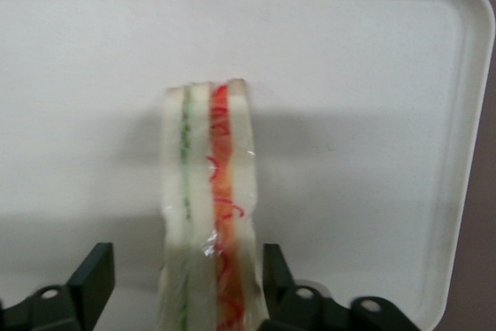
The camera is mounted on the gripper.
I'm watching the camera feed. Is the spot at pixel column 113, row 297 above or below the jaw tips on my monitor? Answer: below
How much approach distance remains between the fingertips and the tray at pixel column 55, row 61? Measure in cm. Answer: 5.9cm
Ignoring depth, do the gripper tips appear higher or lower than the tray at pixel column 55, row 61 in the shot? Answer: lower
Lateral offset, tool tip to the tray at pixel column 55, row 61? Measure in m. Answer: 0.084m to the left
